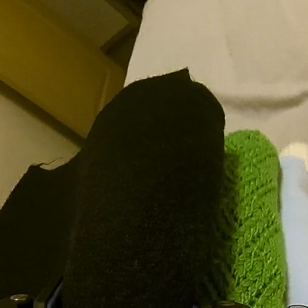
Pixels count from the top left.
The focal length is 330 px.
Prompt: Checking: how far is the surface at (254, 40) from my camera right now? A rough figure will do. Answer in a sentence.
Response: Measured from the camera, the surface at (254, 40) is 500 mm away.

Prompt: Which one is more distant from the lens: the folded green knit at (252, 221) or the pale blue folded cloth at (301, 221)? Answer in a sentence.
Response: In terms of distance to the camera, between the folded green knit at (252, 221) and the pale blue folded cloth at (301, 221) the larger belongs to the pale blue folded cloth.

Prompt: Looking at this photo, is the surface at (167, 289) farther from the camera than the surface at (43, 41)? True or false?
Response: false

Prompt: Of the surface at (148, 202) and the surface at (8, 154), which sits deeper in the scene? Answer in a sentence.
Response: Of the surface at (148, 202) and the surface at (8, 154), the one with the larger depth is the surface at (8, 154).

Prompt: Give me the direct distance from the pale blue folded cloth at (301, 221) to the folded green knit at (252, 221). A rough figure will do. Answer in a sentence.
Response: The distance from the pale blue folded cloth at (301, 221) to the folded green knit at (252, 221) is 63 mm.

